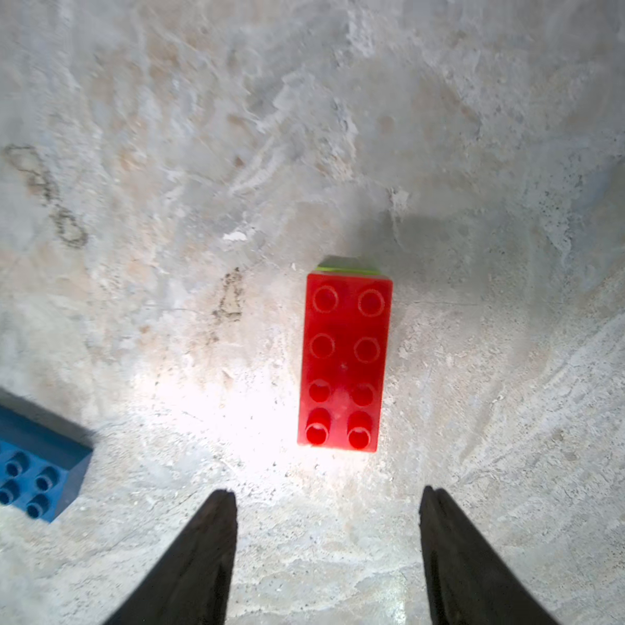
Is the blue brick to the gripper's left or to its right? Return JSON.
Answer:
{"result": "left"}
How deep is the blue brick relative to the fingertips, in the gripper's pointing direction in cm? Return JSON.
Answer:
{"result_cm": 6.2}
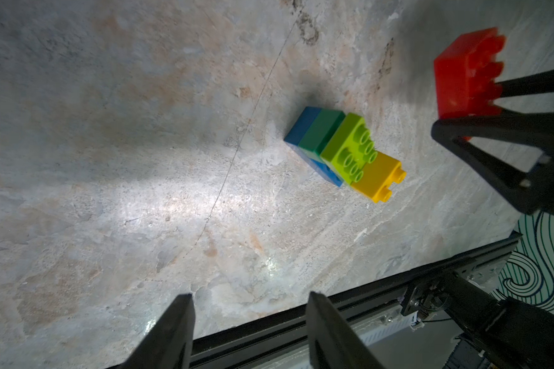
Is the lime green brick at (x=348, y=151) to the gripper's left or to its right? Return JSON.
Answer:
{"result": "right"}
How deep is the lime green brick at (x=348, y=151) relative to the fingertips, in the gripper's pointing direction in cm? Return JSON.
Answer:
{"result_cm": 8.1}
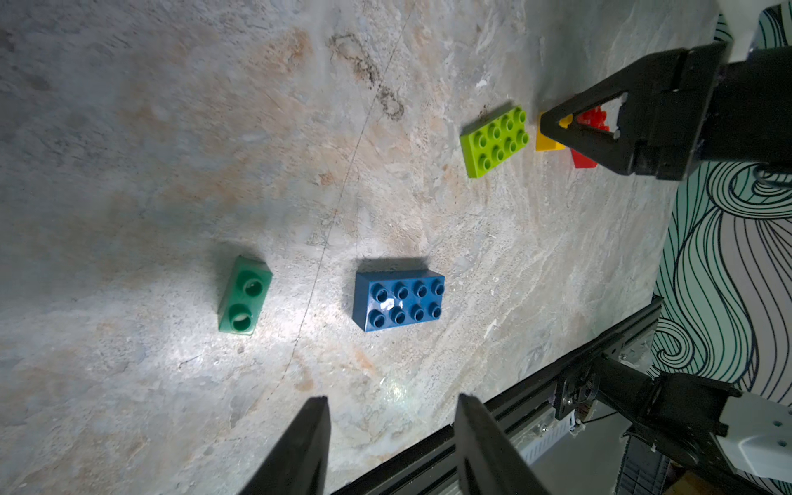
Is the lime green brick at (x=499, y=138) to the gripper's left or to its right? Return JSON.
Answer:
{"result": "right"}
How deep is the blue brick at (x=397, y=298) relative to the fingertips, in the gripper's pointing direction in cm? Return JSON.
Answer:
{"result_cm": 8.4}
